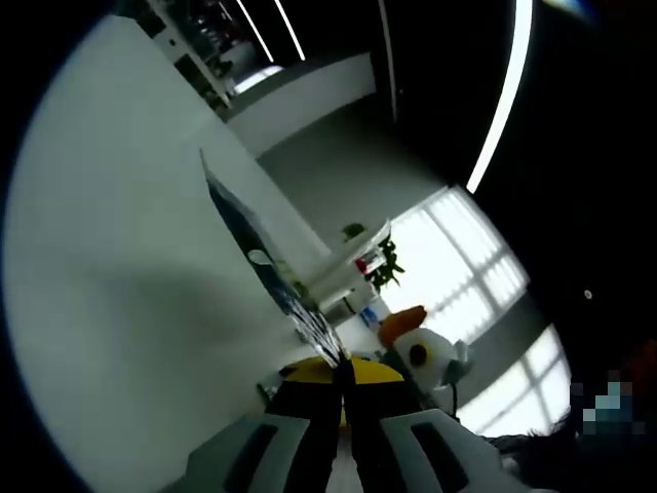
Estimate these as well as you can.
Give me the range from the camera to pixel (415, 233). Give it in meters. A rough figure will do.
~2.47 meters
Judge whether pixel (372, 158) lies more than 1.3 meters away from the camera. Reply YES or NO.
YES
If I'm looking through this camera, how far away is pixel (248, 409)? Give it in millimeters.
~143 millimeters
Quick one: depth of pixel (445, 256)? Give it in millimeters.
~2323 millimeters
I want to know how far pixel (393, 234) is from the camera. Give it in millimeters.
~2515 millimeters
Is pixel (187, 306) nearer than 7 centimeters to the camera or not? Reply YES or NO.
NO
